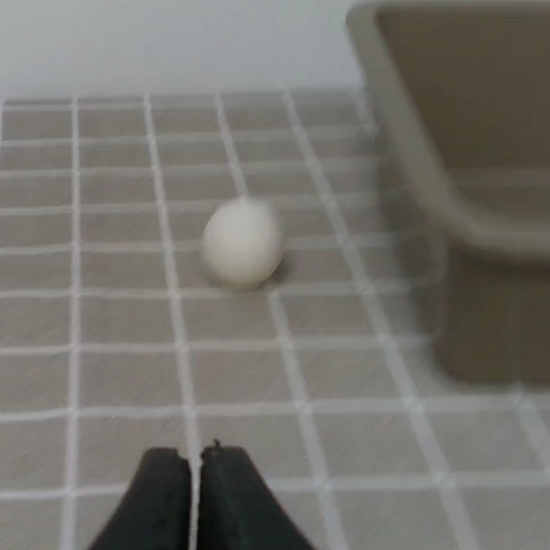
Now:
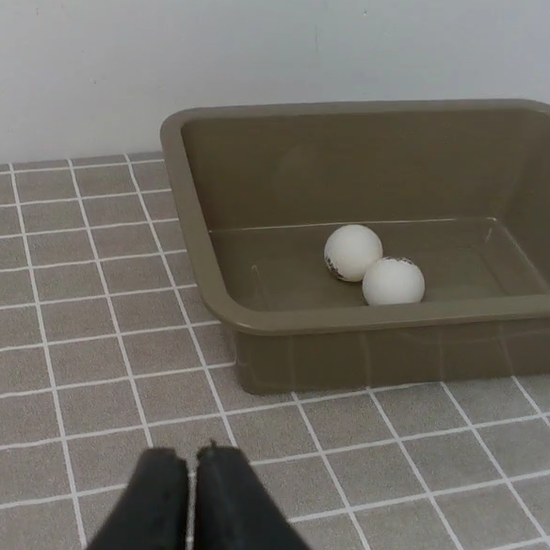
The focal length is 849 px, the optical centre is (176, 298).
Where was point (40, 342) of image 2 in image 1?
[168, 294]
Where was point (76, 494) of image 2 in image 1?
hidden
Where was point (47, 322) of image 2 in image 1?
[178, 272]
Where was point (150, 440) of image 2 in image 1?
[311, 427]
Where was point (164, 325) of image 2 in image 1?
[331, 287]
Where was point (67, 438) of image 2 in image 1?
[197, 413]
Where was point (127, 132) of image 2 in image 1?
[288, 71]
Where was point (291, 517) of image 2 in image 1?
out of view
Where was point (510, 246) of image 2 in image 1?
out of view
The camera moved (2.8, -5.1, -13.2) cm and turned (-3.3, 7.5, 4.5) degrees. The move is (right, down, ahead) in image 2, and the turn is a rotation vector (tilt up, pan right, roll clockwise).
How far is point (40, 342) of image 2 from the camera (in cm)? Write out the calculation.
In image 1: (168, 294)
Lens distortion: small
Without the rotation = (168, 294) rotated by (3.3, -7.5, -4.5) degrees = (54, 250)
Disparity in y = 250 - 342 = -92 px
Pixels from centre = 250 - 298 = -48 px
Depth = (focal length * move down - pixels from centre * move ahead) / disparity = (849 * (-5.1) - (-48) * (-13.2)) / (-92) = (-4329.9 - 633.6) / (-92) = -4963.5 / (-92) = 54.0 cm
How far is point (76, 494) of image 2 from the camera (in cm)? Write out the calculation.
In image 1: hidden, so can't triangulate
Depth ~ 45.6 cm
